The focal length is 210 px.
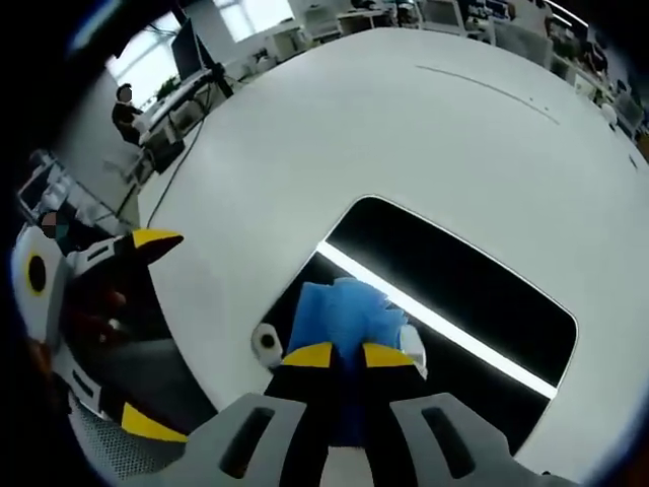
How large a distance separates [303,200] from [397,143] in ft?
0.382

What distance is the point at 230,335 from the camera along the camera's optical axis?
0.522 ft

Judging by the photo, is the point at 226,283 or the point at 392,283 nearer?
the point at 392,283

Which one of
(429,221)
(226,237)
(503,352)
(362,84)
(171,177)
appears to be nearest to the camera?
(503,352)

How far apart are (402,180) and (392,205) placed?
3.6 centimetres

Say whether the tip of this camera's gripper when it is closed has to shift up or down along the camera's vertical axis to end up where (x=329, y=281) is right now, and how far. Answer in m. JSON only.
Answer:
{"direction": "up", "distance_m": 0.030}

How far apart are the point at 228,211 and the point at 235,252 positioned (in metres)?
0.059

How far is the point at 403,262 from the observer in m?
0.145

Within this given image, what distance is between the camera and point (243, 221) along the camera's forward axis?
208 mm

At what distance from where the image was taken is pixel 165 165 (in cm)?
36.1

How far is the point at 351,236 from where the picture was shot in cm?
16.3

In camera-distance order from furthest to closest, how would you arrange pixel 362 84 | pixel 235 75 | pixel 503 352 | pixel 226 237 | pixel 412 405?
pixel 235 75
pixel 362 84
pixel 226 237
pixel 503 352
pixel 412 405

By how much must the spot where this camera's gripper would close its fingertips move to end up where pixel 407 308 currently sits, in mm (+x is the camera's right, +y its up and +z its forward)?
(35, 14, 4)

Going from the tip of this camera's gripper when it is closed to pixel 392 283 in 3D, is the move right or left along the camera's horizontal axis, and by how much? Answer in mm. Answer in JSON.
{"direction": "right", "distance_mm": 27}

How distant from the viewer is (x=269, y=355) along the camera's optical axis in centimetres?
13.9

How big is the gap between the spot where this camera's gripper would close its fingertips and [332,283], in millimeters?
40

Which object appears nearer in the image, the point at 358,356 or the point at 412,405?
the point at 412,405

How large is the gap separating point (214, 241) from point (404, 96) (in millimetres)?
317

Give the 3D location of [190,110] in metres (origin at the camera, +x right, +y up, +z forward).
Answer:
(-2.022, 1.870, 1.968)

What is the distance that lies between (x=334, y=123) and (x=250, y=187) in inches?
5.24

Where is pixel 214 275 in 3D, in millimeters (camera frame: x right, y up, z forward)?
(-124, -30, 189)

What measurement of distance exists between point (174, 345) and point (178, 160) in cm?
39.7

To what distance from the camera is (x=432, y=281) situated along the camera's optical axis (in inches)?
5.27

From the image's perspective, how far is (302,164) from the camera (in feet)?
0.727

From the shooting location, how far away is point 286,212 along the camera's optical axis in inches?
7.79

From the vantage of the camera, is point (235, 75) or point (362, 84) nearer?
point (362, 84)

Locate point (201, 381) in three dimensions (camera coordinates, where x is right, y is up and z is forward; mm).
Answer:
(-132, -132, 145)
